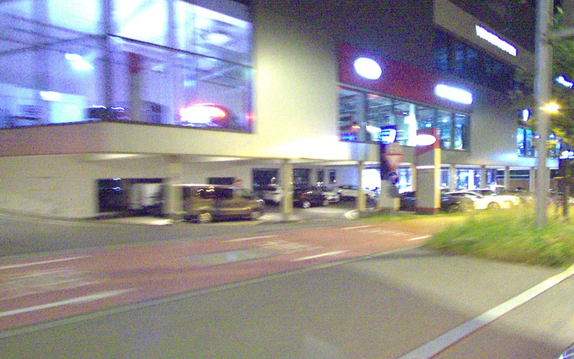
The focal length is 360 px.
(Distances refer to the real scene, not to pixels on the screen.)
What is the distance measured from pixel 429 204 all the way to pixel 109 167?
19022 millimetres

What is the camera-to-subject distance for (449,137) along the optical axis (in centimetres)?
4103

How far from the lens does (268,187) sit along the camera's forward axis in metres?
30.3

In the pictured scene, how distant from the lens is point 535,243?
796cm

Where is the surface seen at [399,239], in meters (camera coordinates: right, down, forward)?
(2.83, 1.46, 9.35)

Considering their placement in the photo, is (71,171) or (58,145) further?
(71,171)

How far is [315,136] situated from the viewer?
18.7 metres

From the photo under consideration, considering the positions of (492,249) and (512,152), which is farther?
(512,152)

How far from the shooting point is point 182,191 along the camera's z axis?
18152 millimetres

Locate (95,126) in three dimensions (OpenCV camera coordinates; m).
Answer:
(-6.56, -1.76, 12.14)

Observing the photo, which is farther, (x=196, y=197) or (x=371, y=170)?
(x=371, y=170)

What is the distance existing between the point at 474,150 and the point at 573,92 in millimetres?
19842

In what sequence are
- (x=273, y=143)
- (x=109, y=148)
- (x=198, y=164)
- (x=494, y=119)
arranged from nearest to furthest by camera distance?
(x=109, y=148) → (x=273, y=143) → (x=198, y=164) → (x=494, y=119)

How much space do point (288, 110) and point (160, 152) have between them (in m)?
6.69

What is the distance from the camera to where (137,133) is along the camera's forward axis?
12686mm

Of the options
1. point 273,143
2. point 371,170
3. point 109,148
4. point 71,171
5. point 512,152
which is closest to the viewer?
point 109,148

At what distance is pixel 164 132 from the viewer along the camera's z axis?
1337 cm

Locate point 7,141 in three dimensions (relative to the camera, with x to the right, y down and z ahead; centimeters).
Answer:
(-1076, -141, 1341)

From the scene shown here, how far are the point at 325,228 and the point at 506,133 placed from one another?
32102mm

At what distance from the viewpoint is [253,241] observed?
818 centimetres

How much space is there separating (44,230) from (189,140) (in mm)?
6145

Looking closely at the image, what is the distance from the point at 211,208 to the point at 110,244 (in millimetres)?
11026

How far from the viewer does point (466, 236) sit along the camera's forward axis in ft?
27.9
